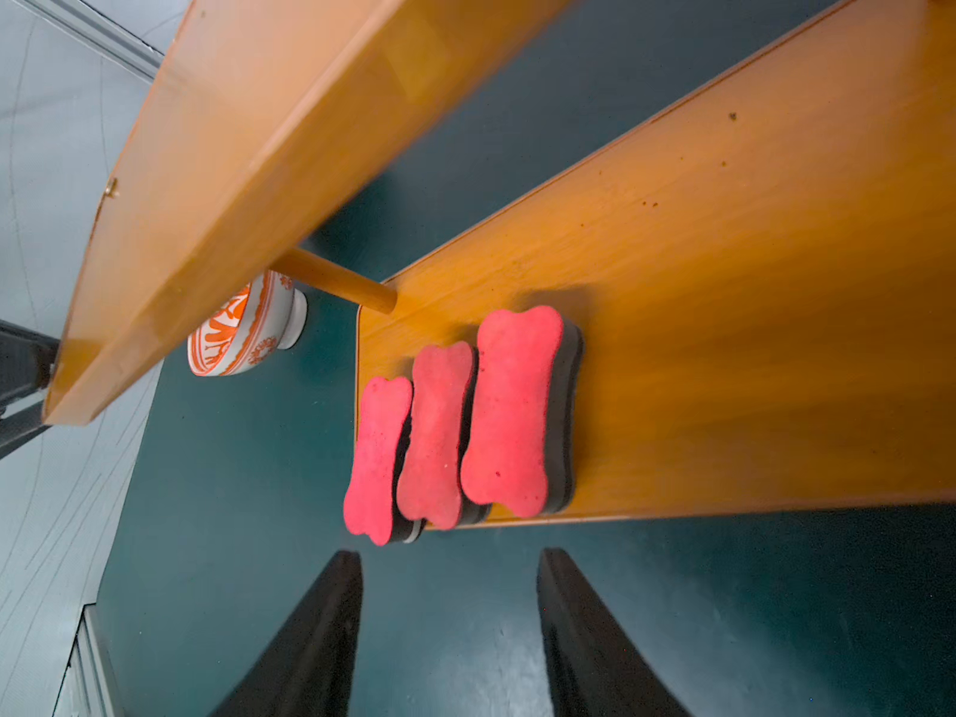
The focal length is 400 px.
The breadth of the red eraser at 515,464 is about 36 mm.
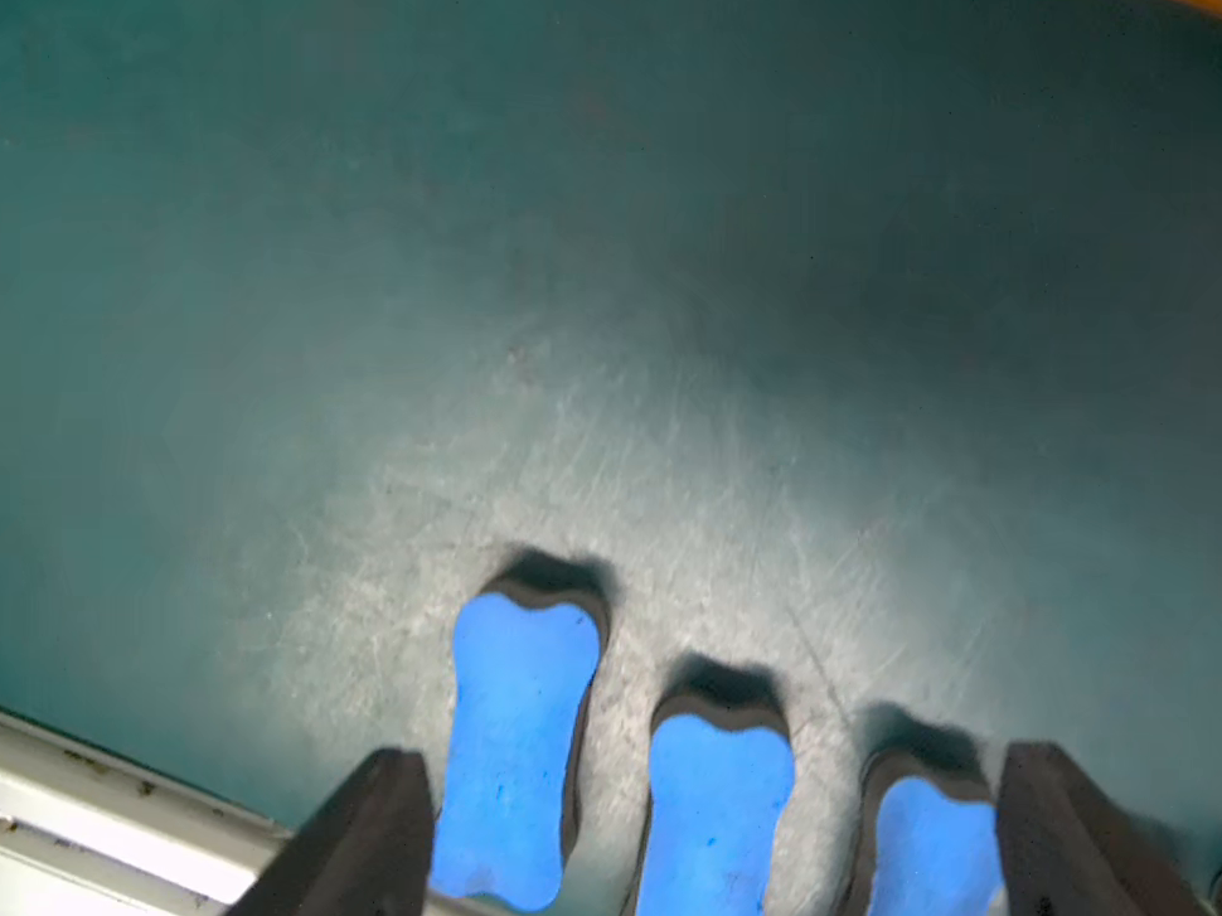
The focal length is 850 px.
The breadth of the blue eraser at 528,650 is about 32 mm.
